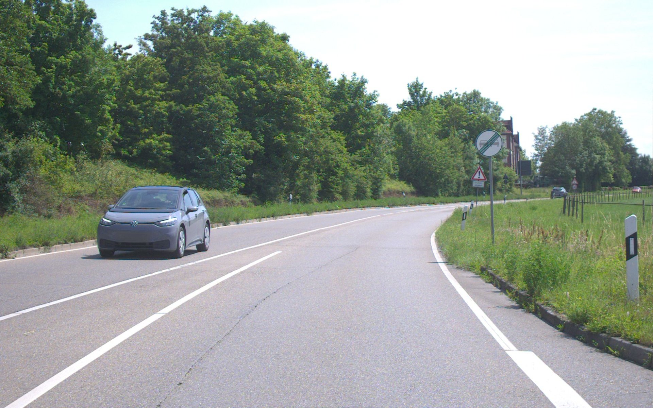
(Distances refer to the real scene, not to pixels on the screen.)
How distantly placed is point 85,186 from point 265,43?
30.5 metres

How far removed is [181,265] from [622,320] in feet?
42.9

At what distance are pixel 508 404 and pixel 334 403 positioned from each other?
4.10 feet

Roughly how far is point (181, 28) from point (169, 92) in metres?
5.27

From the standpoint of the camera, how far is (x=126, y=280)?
63.0ft

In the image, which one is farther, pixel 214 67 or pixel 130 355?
pixel 214 67

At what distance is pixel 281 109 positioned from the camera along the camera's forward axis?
76660 millimetres

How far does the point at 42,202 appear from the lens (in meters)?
39.9

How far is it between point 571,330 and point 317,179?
66362mm

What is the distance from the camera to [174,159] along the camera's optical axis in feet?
211

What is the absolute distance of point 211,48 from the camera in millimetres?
69272

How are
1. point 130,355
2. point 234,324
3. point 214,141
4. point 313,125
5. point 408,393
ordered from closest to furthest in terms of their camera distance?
point 408,393
point 130,355
point 234,324
point 214,141
point 313,125

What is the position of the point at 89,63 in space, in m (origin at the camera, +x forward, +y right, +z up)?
(56.14, -11.31, 6.53)

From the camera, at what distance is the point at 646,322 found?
10.9 m

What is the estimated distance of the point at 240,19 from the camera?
7627cm

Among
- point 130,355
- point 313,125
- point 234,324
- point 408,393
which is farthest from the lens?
point 313,125

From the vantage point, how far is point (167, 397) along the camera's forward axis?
8615 millimetres

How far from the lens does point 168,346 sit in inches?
445

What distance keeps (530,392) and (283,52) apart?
6742 cm

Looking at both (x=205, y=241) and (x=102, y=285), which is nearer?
(x=102, y=285)

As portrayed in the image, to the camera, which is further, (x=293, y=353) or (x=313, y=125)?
(x=313, y=125)

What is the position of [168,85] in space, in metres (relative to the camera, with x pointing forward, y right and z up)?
(65.71, -8.81, 6.42)

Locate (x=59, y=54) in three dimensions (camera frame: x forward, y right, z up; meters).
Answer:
(55.52, -12.64, 6.86)
